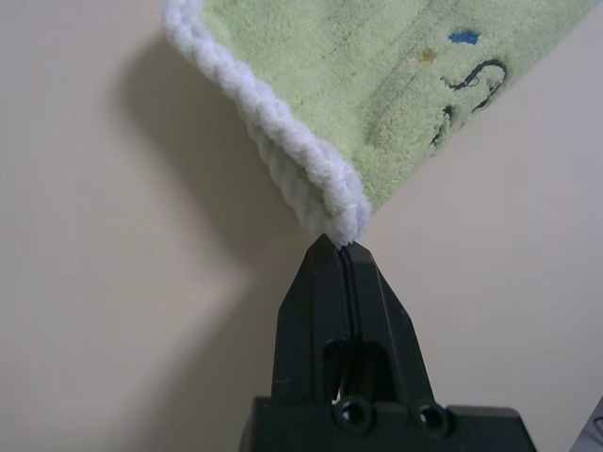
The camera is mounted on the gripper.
(1) Compute the depth of the dark doodle at (466, 85) in camera coordinates.
A) 6.9 cm
B) 12.0 cm
Solution: B
(2) Checking: how far is the dark doodle at (466, 85) from point (89, 270)?
A) 14.1 cm
B) 3.4 cm
C) 5.4 cm
D) 8.8 cm
Solution: A
(3) Depth of point (214, 223) from the viewer?
A) 13.5 cm
B) 23.6 cm
Solution: A
(4) Which one is deeper in the image, point (278, 38) or point (356, 312)?
A) point (356, 312)
B) point (278, 38)
Solution: B
